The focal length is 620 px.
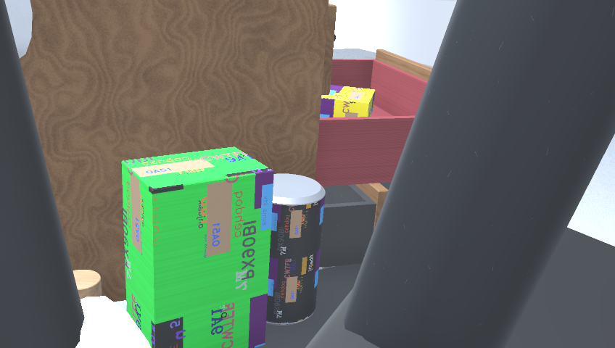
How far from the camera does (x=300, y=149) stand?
0.574 m

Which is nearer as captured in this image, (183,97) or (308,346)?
(308,346)

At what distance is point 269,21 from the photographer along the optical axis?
524 mm

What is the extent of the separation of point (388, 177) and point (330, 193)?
0.393 ft

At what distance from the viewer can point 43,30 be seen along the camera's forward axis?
0.470m

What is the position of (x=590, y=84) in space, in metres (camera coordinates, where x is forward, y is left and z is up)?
(0.226, -0.103, 0.032)

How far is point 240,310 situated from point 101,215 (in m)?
0.149

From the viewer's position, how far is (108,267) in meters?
0.552

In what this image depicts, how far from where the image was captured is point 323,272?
2.124 feet

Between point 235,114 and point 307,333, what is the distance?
0.201 meters

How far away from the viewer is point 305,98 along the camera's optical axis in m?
0.559

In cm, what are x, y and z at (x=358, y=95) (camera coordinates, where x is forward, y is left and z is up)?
(85.1, -7.0, 10.8)

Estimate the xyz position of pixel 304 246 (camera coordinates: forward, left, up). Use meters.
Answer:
(0.526, 0.002, -0.061)

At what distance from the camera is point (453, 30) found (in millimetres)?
253

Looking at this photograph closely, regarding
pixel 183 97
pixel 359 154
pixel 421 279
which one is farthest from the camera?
pixel 359 154

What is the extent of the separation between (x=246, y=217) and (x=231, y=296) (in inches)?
2.63

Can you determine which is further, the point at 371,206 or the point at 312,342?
the point at 371,206

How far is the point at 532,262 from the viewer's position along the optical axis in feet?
0.862

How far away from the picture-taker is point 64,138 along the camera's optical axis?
50.2cm

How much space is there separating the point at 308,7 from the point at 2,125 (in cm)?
35.2

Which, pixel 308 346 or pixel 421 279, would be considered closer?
pixel 421 279

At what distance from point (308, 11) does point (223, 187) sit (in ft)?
0.594

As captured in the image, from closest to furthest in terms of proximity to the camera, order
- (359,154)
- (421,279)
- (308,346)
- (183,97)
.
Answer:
(421,279), (308,346), (183,97), (359,154)
